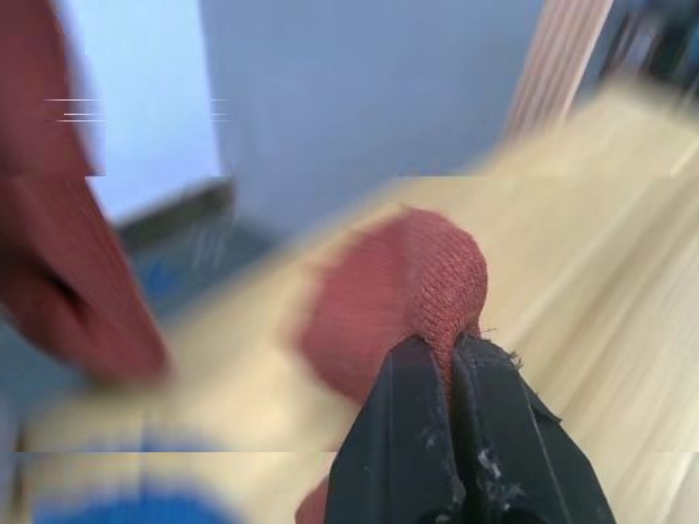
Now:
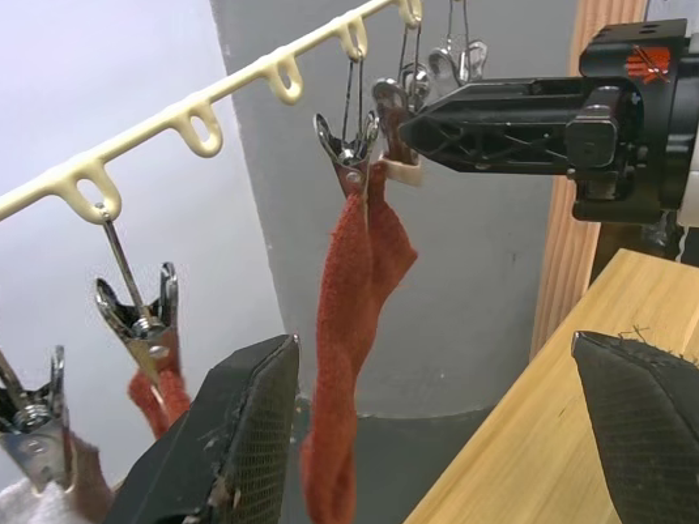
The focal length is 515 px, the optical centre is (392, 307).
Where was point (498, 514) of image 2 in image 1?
hidden
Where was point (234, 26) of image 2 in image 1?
out of view
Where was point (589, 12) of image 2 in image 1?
out of view
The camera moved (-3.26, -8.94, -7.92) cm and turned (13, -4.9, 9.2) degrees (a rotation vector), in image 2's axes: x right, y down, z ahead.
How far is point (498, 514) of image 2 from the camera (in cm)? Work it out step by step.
Same point in image 1: hidden, so can't triangulate
Depth by eye ≈ 30.3 cm
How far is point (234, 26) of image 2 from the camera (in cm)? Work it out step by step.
Same point in image 1: out of view, so can't triangulate
Depth by eye ≈ 82.1 cm
